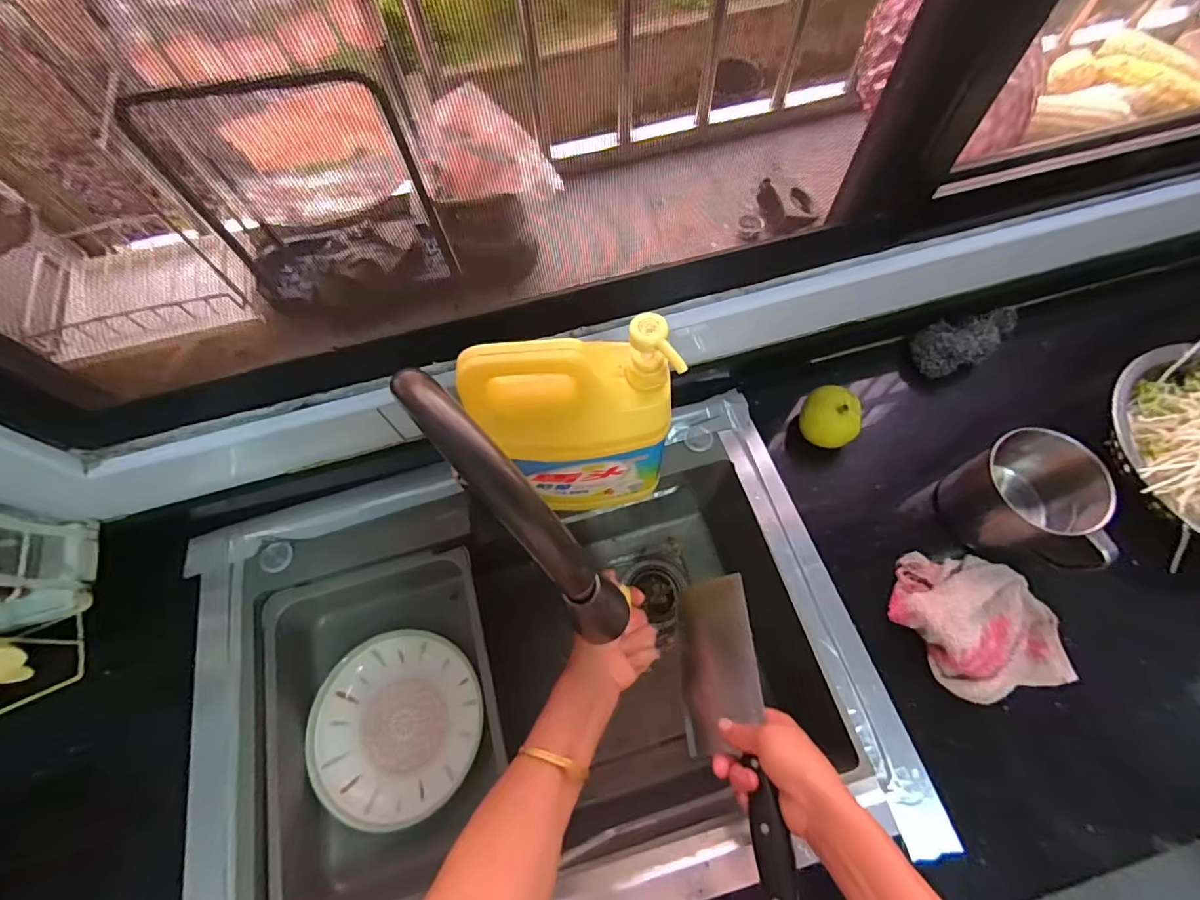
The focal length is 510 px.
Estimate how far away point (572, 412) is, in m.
0.432
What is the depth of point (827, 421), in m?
0.593
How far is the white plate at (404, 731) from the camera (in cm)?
61.1
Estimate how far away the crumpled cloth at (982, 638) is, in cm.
53.1
